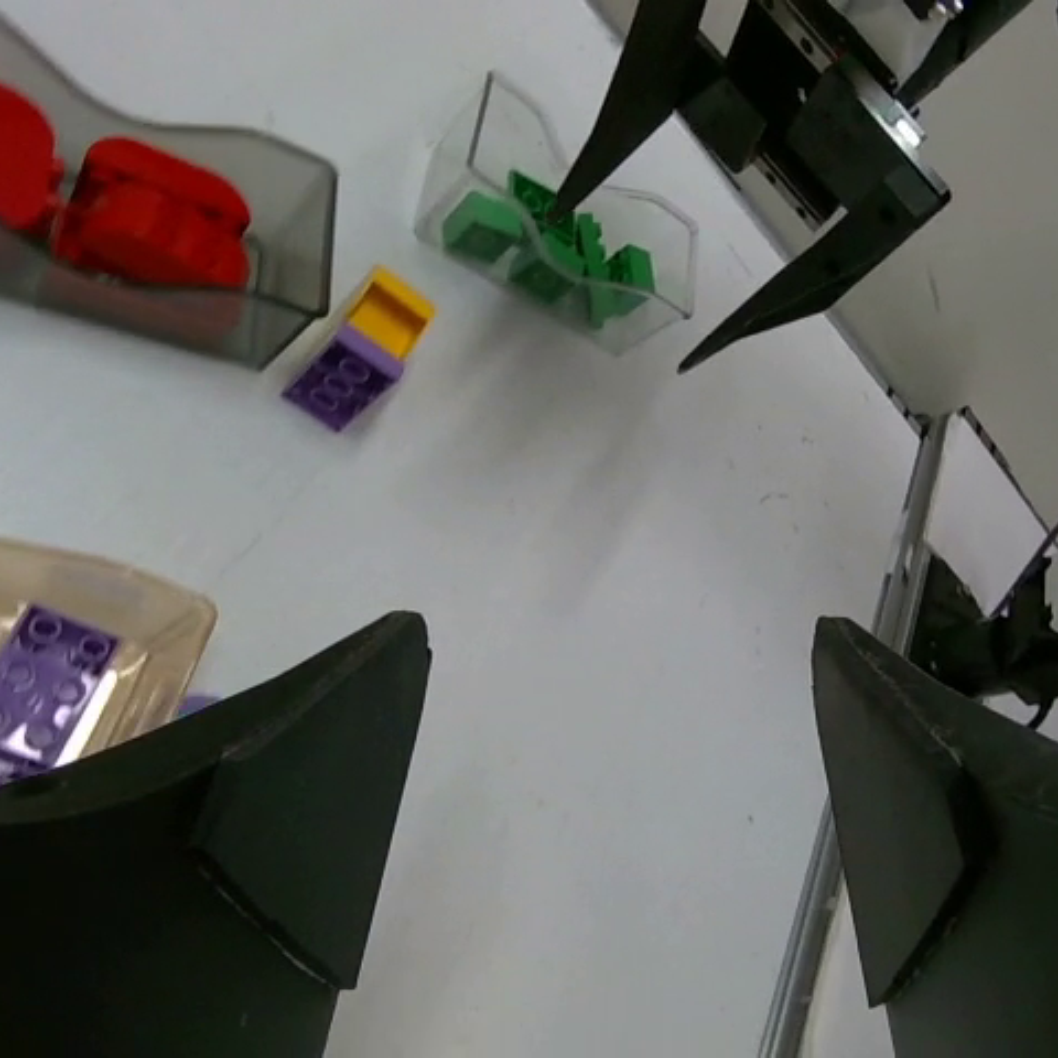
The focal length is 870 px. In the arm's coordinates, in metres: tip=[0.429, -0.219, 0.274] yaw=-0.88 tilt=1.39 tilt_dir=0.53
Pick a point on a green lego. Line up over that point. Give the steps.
Green lego: at (483, 225)
Where the gripper would land: (177, 801)
Gap right in the image ≈ 0.077 m
Gap up in the image ≈ 0.311 m
Image right, in the arm's axes = (cos(yaw), sin(yaw)) = (cos(-0.88), sin(-0.88)) = (0.637, -0.771)
Image up, in the arm's axes = (-sin(yaw), cos(yaw)) = (0.771, 0.637)
Move = gap right × image right + gap up × image up = 0.077 × (0.637, -0.771) + 0.311 × (0.771, 0.637) = (0.289, 0.139) m
Goal = tip + move = (0.429, -0.219) + (0.289, 0.139) = (0.718, -0.080) m
Length of the move = √(0.289² + 0.139²) = 0.321 m
Lined up to begin with (within 0.02 m)? 0.321 ≥ 0.02, so no
